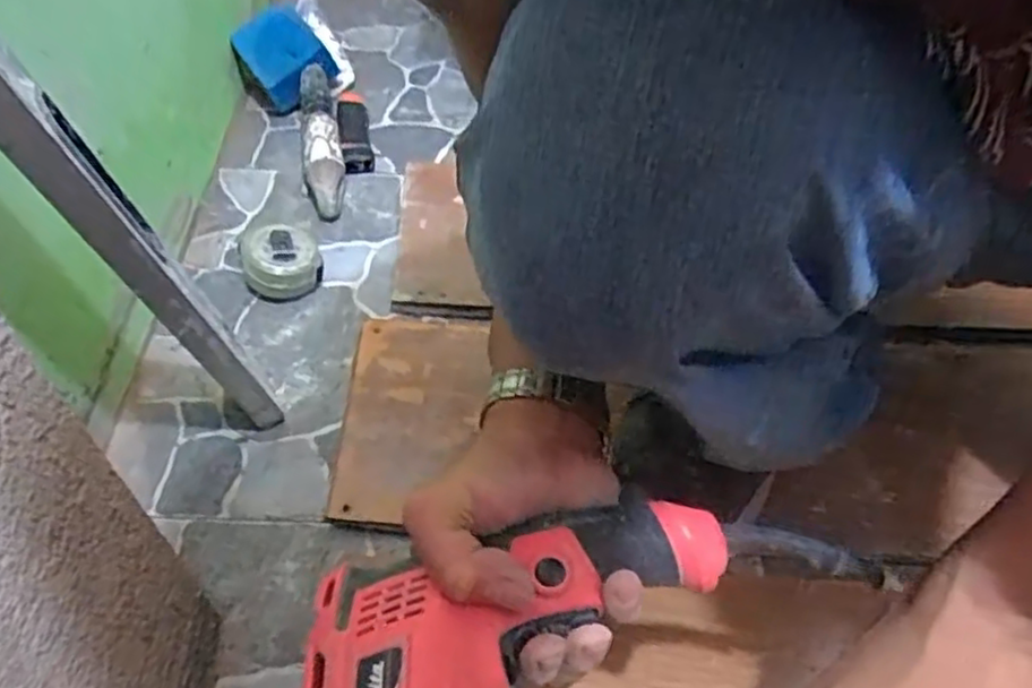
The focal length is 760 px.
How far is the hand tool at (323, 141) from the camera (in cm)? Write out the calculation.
Edges: (318, 64), (323, 220)
Physical size parallel to the image plane ≈ 15.6 cm
Size in pixels = √((323 − 318)² + (220 − 64)²) = 156 px
Depth = focal length × physical size / size in pixels = 760 × 15.6 / 156 = 76.0 cm
